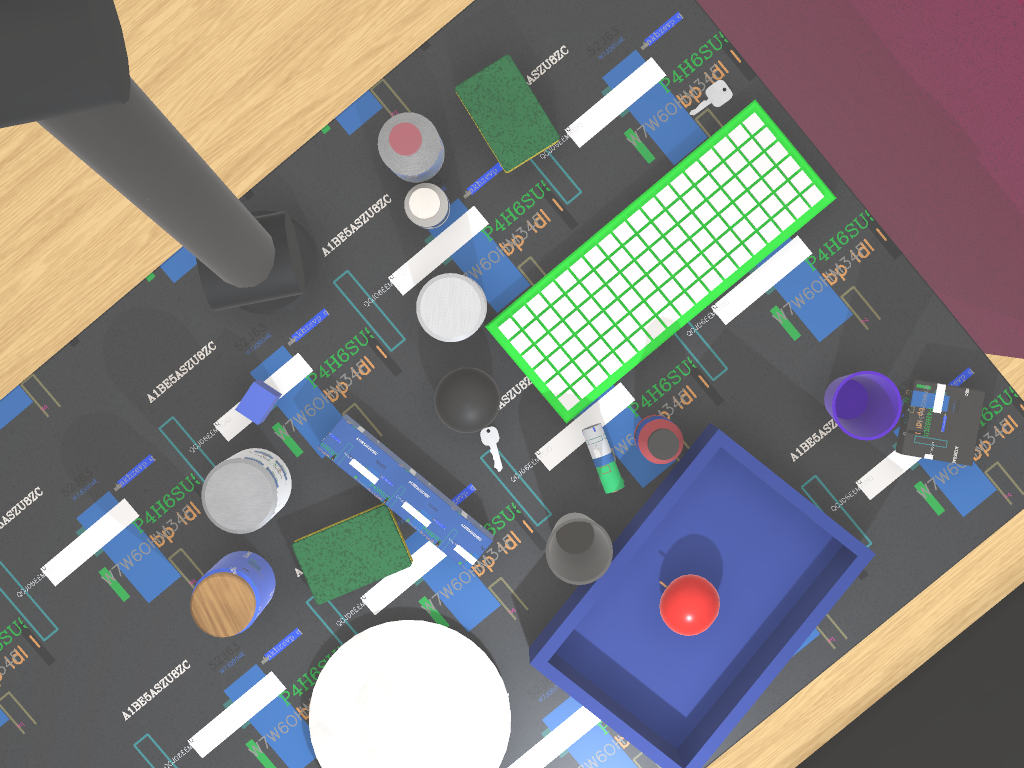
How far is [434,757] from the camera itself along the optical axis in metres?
1.724

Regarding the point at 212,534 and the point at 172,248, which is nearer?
the point at 212,534

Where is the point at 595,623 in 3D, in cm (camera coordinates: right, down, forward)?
(8.7, 24.9, 171.7)

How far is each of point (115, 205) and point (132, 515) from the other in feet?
2.884

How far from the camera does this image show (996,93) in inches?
62.80

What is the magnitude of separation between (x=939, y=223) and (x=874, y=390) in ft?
1.800

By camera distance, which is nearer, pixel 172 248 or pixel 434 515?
pixel 434 515

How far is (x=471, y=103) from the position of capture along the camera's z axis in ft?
5.444

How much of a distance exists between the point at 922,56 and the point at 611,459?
0.526 metres

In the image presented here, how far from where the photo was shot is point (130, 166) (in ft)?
3.592

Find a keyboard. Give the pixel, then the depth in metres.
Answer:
[660,261], 1.685 metres

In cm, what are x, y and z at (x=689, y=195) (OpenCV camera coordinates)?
(18.0, -19.1, 167.8)

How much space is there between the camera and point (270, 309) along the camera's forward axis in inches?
65.62

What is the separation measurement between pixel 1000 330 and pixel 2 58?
5.497 ft

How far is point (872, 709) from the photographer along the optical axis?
2.495m

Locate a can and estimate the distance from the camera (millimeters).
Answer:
[246,490], 1602 millimeters

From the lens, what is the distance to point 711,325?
5.585ft

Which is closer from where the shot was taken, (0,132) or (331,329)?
(331,329)

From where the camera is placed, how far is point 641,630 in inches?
67.62
